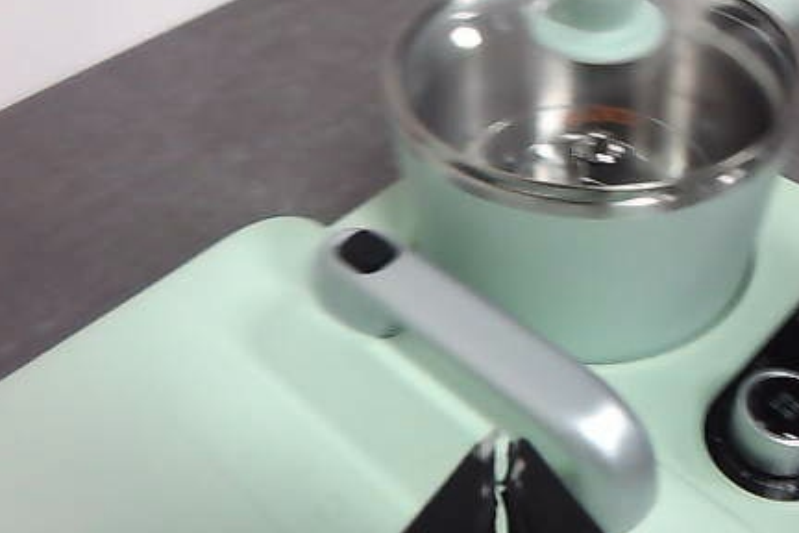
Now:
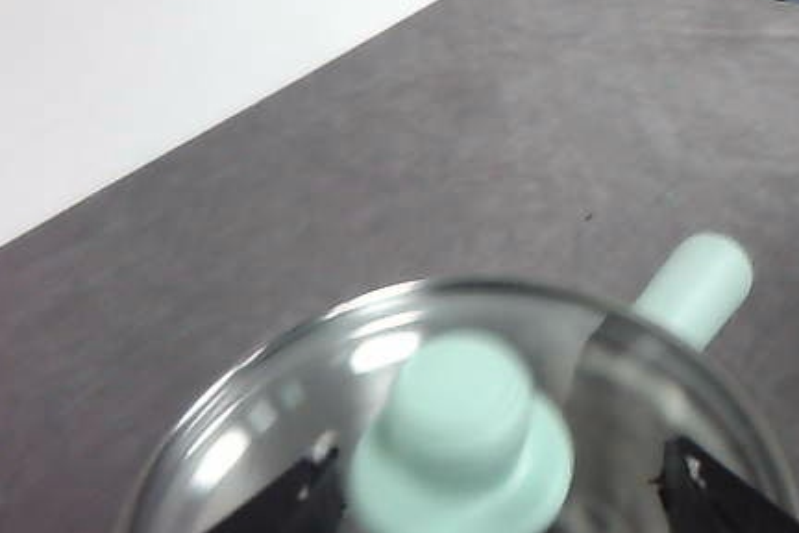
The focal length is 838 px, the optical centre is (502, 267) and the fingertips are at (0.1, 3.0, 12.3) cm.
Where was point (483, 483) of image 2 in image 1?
[609, 22]
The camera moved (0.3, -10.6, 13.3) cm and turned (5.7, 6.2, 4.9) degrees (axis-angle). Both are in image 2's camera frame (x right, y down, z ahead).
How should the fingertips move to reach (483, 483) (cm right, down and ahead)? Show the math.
Same point in image 1: (609, 22)
Lens distortion: small
With the camera's turn undone = (609, 22) rotated by (-5.7, -6.2, -4.9) degrees = (499, 107)
Shift in y = 107 − 483 = -376 px
Pixels from centre = 107 − 267 = -160 px
Depth = (focal length × move down − pixels from centre × move ahead) / shift = (838 × (-10.6) − (-160) × 13.3) / (-376) = (-8882.8 − (-2128)) / (-376) = -6754.8 / (-376) = 18.0 cm
Right of the camera = (x − centre x) × depth / focal length = (483 − 502) × 18.0 / 838 = -0.4 cm
Down from the camera = (y − centre y) × depth / focal length = (483 − 267) × 18.0 / 838 = 4.6 cm
Offset = (right, down, depth) − fingertips = (-0.4, 4.6, 18.0) − (0.1, 3.0, 12.3) = (-0.5, 1.6, 5.7) cm
Is that point where the fingertips would close? no
